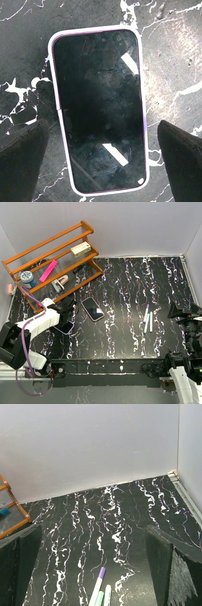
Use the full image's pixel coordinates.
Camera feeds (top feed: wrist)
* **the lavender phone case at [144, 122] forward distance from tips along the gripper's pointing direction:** 0.3 in
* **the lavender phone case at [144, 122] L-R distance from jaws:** right: 1.4 in
